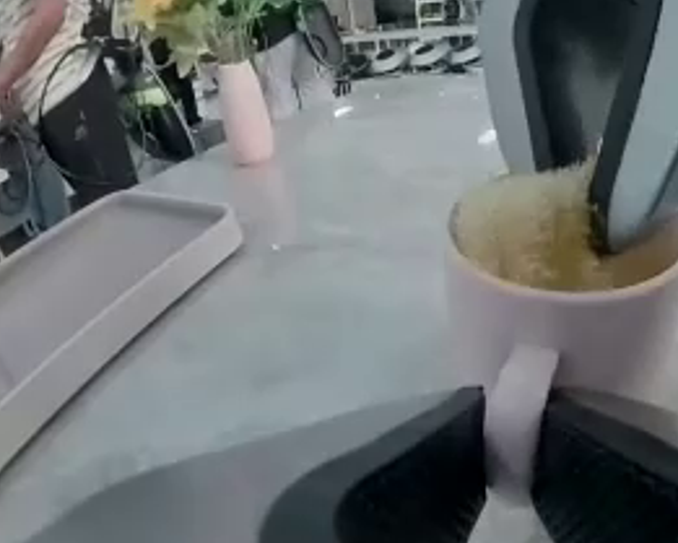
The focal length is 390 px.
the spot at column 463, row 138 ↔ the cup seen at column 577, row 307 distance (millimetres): 423
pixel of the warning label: can't see any warning label
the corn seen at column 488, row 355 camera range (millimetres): no corn in view
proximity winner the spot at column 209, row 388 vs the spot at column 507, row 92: spot at column 507, row 92
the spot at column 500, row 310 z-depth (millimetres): 105
